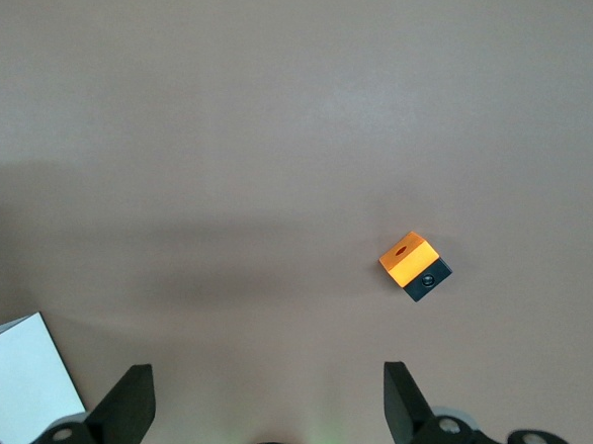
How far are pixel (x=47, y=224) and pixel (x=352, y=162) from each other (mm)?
512 mm.
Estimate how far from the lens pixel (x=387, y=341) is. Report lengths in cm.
66.4 cm.
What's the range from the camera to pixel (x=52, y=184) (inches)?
24.9 in.
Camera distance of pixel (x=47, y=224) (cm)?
64.4 cm.
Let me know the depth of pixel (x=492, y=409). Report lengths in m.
0.682 m.
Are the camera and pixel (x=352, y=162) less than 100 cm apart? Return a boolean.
True
